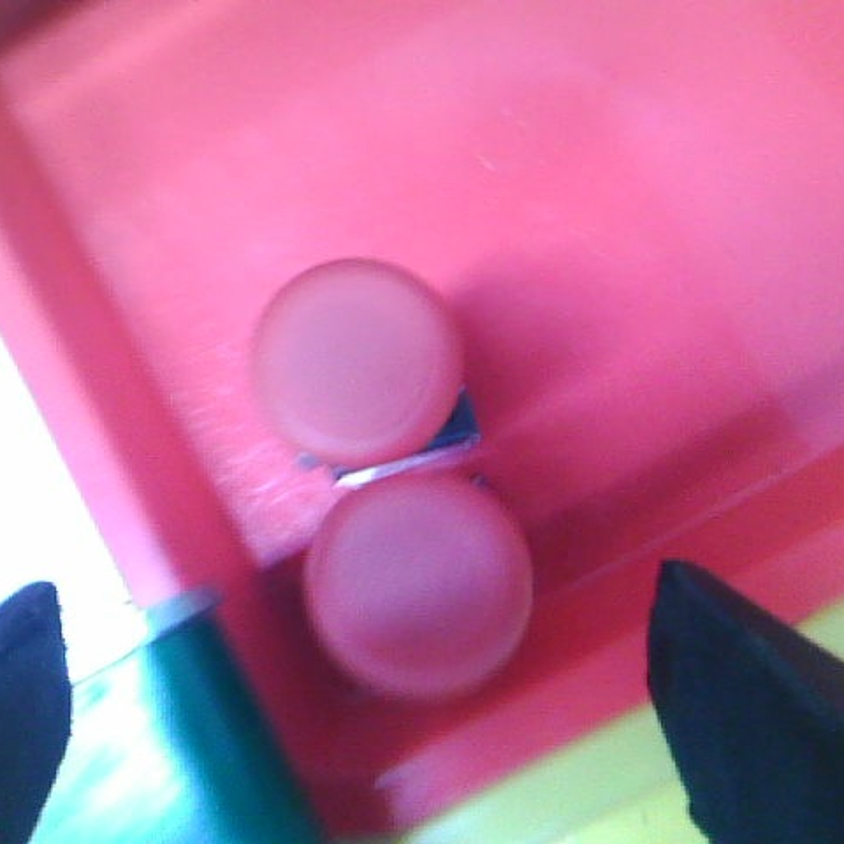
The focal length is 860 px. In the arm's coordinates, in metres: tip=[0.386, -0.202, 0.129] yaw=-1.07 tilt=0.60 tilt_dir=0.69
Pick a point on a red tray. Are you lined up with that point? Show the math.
Red tray: at (656, 201)
Going straight down, the gripper lands at: (396, 631)
Error right in the image ≈ 0.064 m
Error up in the image ≈ 0.104 m
Image right, in the arm's axes = (cos(yaw), sin(yaw)) = (cos(-1.07), sin(-1.07)) = (0.480, -0.877)
Image up, in the arm's axes = (-sin(yaw), cos(yaw)) = (0.877, 0.480)
Move = error right × image right + error up × image up = 0.064 × (0.480, -0.877) + 0.104 × (0.877, 0.480) = (0.122, -0.006) m
Target = tip + move = (0.386, -0.202) + (0.122, -0.006) = (0.508, -0.208) m
Distance to move = √(0.122² + (-0.006)²) = 0.122 m
Lined up (within 0.02 m)? 0.122 ≥ 0.02, so no
